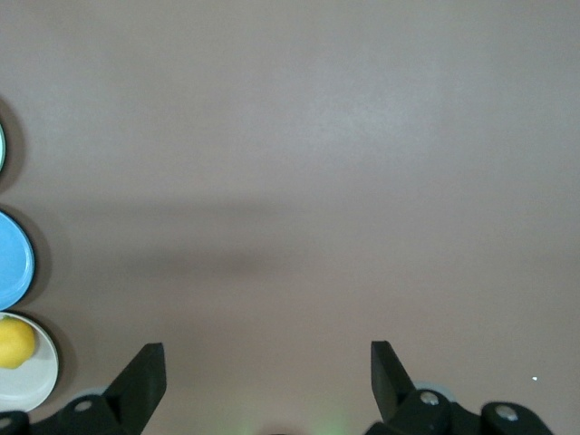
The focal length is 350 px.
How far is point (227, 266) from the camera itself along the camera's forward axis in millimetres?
624

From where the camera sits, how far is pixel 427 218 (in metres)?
0.60

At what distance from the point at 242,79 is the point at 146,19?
17.8 centimetres

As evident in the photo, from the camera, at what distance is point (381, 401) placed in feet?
0.42

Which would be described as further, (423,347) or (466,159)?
(423,347)

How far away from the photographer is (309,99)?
573 mm

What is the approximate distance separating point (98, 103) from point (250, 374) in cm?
54.8

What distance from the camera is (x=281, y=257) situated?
0.62 metres

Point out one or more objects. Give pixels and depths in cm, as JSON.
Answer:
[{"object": "lemon", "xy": [15, 343], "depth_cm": 59.8}]

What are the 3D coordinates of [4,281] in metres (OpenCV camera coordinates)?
(-0.514, 0.112, 0.622)

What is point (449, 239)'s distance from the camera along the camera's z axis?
0.61m

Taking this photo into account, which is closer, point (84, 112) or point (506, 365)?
point (84, 112)

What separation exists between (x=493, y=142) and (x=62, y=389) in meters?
0.90

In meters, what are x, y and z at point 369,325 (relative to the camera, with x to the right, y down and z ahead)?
(0.141, 0.195, 0.640)

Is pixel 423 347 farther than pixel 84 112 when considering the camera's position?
Yes

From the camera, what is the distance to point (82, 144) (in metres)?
0.59

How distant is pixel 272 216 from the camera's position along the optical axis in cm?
60.7

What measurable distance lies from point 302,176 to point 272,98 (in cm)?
13.6
